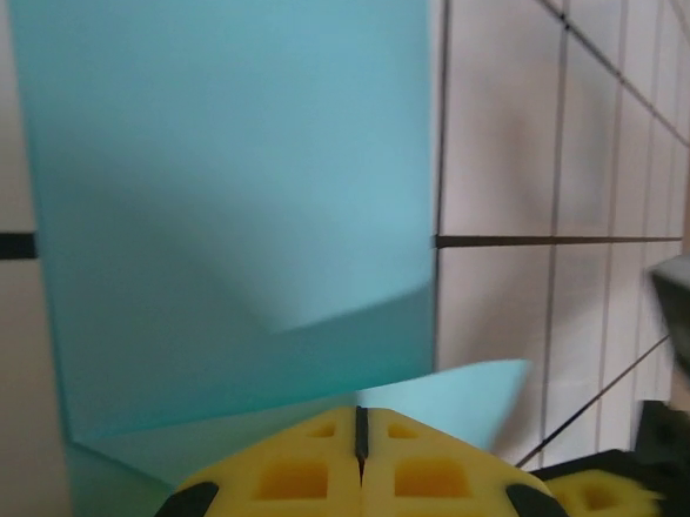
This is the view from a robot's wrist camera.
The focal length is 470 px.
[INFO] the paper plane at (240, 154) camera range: 92 mm
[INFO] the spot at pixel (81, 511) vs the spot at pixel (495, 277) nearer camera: the spot at pixel (81, 511)
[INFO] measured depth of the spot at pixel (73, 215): 71 mm
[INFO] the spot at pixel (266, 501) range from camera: 60 mm
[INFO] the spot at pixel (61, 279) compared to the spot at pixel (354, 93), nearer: the spot at pixel (61, 279)
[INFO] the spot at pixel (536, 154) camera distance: 196 mm
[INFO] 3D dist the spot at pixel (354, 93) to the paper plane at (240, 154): 37 mm
